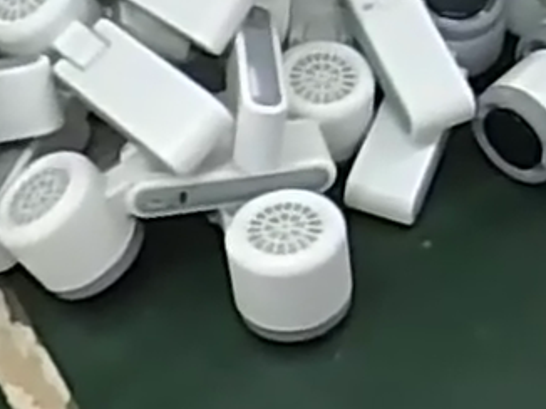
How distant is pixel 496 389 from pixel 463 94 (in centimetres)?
15.8

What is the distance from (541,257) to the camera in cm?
60.3

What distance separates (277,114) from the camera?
54.8 centimetres

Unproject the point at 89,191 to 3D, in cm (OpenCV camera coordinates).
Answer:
(-8.9, -0.7, 57.1)

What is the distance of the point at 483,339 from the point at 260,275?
0.117 metres

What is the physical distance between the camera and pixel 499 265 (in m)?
0.601

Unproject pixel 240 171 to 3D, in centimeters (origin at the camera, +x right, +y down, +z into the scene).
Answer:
(-1.6, -1.6, 56.9)

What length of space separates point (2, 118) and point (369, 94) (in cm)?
19.0

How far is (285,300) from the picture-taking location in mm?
558

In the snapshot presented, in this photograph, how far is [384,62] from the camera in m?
0.614

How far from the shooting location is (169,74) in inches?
22.74

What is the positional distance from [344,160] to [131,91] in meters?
0.126

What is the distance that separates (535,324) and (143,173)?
0.689 feet

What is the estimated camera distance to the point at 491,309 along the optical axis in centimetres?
58.4

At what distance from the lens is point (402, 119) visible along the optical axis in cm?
61.2

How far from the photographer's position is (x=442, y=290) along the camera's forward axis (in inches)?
23.36

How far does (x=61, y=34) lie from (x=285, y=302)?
0.184m

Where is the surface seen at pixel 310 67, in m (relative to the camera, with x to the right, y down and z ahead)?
(0.020, -0.074, 0.625)
